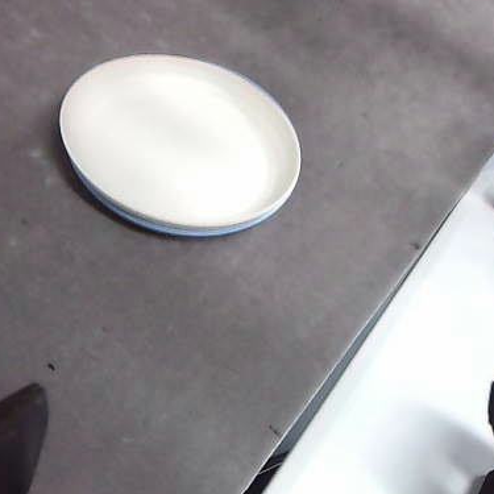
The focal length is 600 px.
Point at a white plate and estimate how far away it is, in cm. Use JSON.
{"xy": [174, 140], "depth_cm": 53.1}
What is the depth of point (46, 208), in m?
0.47
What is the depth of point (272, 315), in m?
0.47
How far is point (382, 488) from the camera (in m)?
0.41
